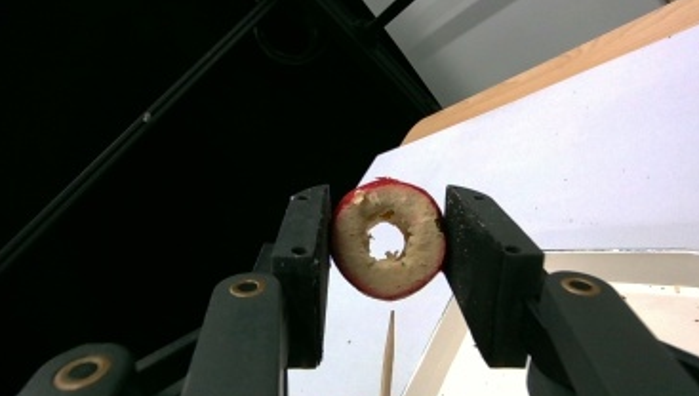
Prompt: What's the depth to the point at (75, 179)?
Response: 102.0 centimeters

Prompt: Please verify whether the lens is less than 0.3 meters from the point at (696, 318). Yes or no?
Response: yes

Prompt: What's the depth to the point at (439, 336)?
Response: 25.6 centimeters

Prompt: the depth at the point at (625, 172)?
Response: 25.1 centimeters

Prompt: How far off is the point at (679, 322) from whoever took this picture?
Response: 17.2 centimeters

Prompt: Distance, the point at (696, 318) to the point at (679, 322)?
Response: 0.6 centimeters

